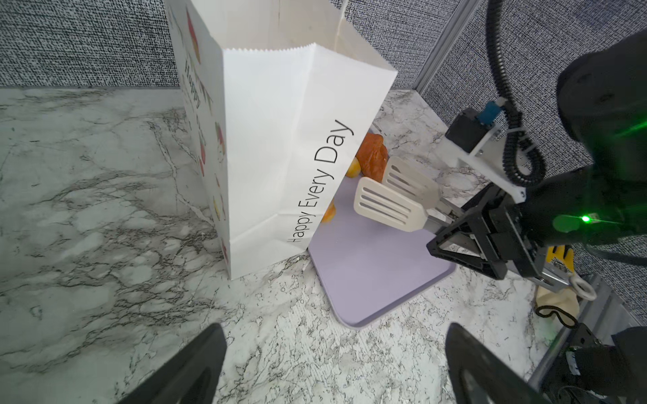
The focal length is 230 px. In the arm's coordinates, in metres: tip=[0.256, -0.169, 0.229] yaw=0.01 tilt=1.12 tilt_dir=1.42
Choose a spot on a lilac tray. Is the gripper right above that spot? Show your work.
Lilac tray: pixel (376, 265)
Going straight down, the gripper lands at: (272, 367)
Offset right in the image ≈ 0.150 m
Offset up in the image ≈ 0.133 m
Image right, in the arm's axes = (cos(yaw), sin(yaw)) = (cos(0.01), sin(0.01)) = (1.000, 0.010)
Image up, in the arm's axes = (-sin(yaw), cos(yaw)) = (-0.010, 1.000)
Move = offset right × image right + offset up × image up = 0.150 × (1.000, 0.010) + 0.133 × (-0.010, 1.000) = (0.149, 0.135) m
New position = tip + move = (0.256, -0.169) + (0.149, 0.135) = (0.405, -0.034) m
Distance to move = √(0.149² + 0.135²) = 0.201 m
Lined up (within 0.02 m)? 0.201 ≥ 0.02, so no
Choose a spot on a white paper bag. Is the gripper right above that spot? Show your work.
White paper bag: pixel (284, 100)
Going straight down, the gripper lands at: (272, 367)
Offset right in the image ≈ -0.036 m (as if seen from straight overhead; perspective puts the point's pixel right of the landing spot)
Offset up in the image ≈ 0.107 m
Image right, in the arm's axes = (cos(yaw), sin(yaw)) = (cos(0.01), sin(0.01)) = (1.000, 0.010)
Image up, in the arm's axes = (-sin(yaw), cos(yaw)) = (-0.010, 1.000)
Move = offset right × image right + offset up × image up = -0.036 × (1.000, 0.010) + 0.107 × (-0.010, 1.000) = (-0.037, 0.107) m
New position = tip + move = (0.256, -0.169) + (-0.037, 0.107) = (0.219, -0.062) m
Distance to move = √((-0.037)² + 0.107²) = 0.113 m
Lined up (within 0.02 m)? 0.113 ≥ 0.02, so no
